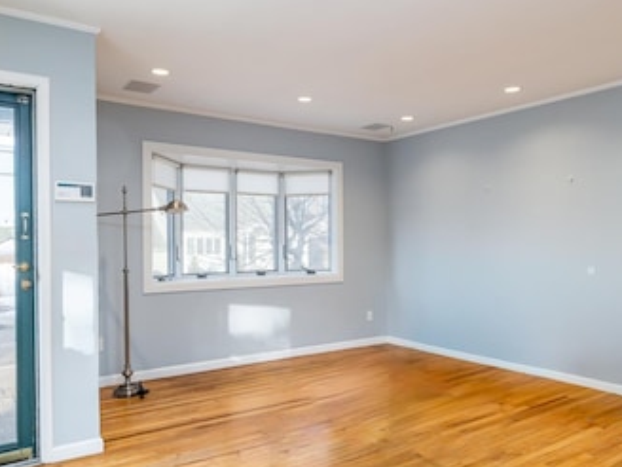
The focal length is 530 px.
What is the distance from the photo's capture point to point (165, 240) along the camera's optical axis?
5.38 meters

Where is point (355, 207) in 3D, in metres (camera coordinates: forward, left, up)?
(6.57, -0.55, 0.31)

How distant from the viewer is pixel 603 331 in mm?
4577

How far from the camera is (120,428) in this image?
373 centimetres

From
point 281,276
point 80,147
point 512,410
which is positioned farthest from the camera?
point 281,276

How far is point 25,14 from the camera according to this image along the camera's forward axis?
10.2 ft

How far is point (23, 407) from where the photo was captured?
3.14 m

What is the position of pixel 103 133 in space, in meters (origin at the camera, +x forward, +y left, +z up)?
(4.89, 1.91, 0.91)

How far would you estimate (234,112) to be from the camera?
5531 mm

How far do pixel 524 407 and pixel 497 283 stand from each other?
1.62 metres

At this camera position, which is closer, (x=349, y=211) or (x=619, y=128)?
(x=619, y=128)

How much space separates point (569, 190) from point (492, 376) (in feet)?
6.26

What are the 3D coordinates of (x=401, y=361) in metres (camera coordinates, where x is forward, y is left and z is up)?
(5.76, -0.99, -1.41)

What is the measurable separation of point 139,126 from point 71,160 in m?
1.96

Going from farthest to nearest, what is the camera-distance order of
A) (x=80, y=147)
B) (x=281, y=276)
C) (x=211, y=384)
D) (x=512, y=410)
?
(x=281, y=276) → (x=211, y=384) → (x=512, y=410) → (x=80, y=147)

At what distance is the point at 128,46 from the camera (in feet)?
12.1

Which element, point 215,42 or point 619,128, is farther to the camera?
point 619,128

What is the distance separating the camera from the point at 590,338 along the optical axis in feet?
15.3

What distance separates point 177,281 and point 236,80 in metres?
2.10

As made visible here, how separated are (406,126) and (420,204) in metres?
0.94

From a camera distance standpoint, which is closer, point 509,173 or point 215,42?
point 215,42

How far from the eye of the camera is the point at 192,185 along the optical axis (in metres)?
5.60

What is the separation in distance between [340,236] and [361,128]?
4.29 ft
